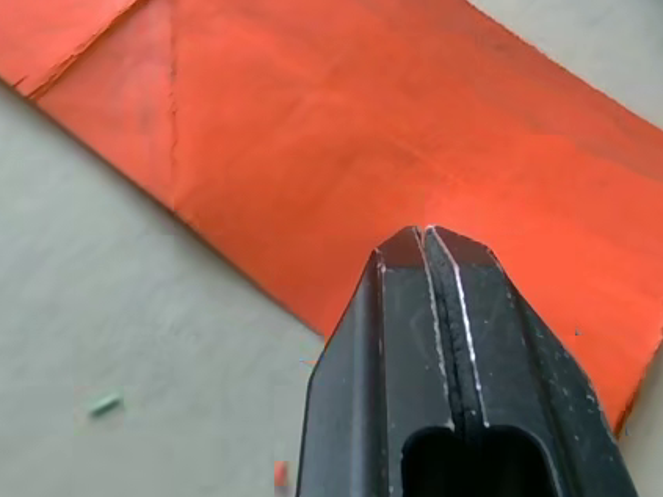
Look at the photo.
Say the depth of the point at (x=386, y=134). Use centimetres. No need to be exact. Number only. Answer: 11
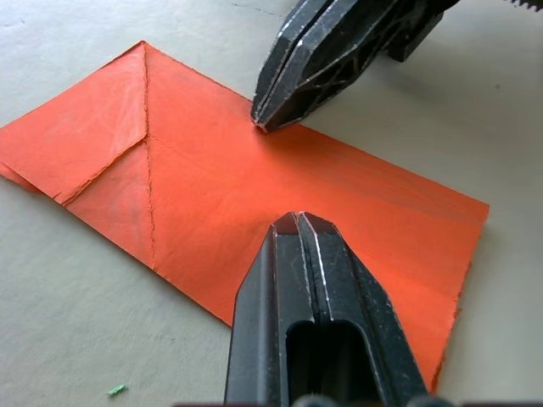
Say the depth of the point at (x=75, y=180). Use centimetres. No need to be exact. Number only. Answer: 10
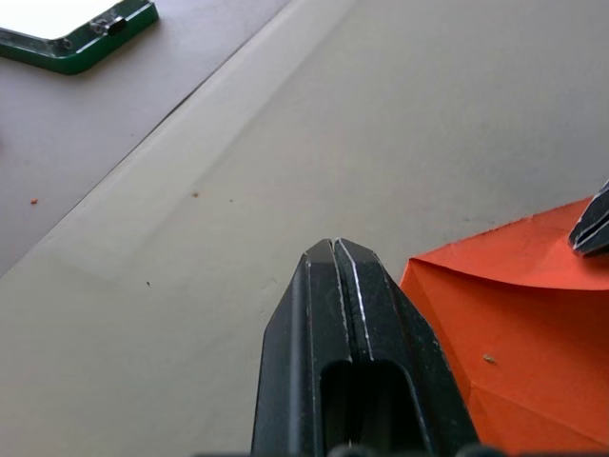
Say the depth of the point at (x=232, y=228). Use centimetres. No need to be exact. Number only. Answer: 16
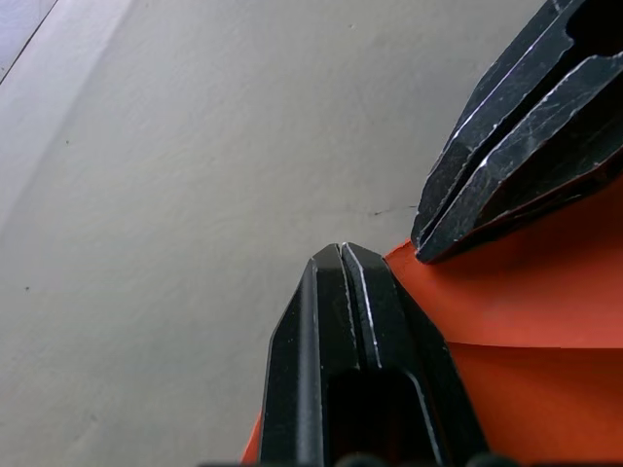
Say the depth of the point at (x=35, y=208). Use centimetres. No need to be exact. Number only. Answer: 13
